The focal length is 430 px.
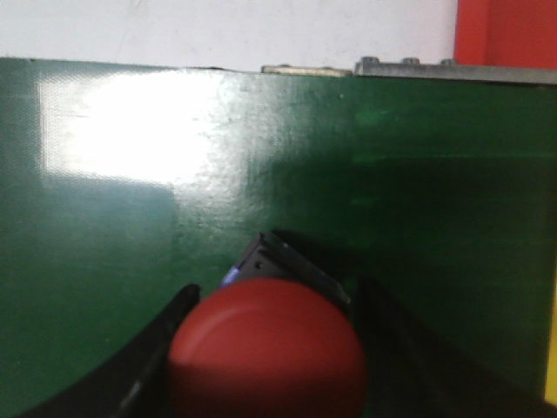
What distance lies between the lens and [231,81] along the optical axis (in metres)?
0.150

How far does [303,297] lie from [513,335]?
0.329 feet

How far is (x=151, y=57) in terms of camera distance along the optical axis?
22.3 cm

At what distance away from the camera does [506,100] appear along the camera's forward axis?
146 millimetres

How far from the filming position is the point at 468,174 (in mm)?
147

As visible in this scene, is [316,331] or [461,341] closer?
[316,331]

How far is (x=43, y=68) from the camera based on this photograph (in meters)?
0.153

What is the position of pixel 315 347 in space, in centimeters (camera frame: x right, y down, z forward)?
(0.7, 2.8, 8.0)

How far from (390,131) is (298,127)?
0.103ft

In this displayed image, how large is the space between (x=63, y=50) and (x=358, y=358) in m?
0.217

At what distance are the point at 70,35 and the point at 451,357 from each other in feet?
0.758

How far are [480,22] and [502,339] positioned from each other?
13.8 centimetres

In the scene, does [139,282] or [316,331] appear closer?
[316,331]

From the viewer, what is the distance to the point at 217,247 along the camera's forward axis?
0.500 ft

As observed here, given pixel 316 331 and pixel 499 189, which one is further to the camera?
pixel 499 189

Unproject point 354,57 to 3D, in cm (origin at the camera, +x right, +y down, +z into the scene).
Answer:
(4.0, -7.2, 21.8)

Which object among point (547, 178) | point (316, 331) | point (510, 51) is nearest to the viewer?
point (316, 331)

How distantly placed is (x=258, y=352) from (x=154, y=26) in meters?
0.194

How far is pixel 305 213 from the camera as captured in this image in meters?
0.150

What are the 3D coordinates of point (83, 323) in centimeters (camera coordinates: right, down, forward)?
(-6.9, 4.5, 15.5)

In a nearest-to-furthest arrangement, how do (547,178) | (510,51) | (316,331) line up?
(316,331), (547,178), (510,51)

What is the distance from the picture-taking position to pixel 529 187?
147mm

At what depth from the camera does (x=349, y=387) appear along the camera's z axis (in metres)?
0.081
